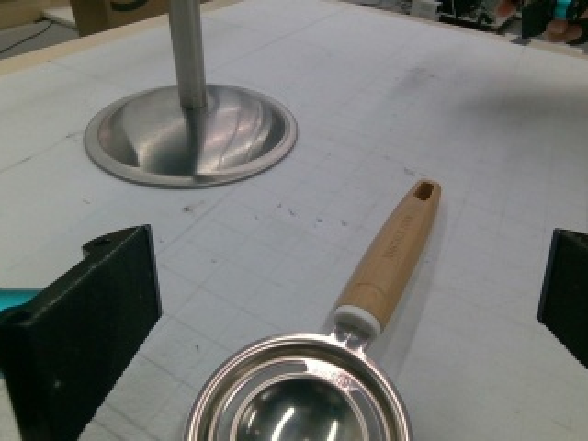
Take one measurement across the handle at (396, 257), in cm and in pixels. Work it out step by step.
Actual size ≈ 2.2 cm
Edges: (370, 244), (413, 266)
Apparent size = √((413 − 370)² + (266 − 244)²) = 48 px
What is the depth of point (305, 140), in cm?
29.3
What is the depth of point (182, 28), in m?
0.243
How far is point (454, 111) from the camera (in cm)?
35.3
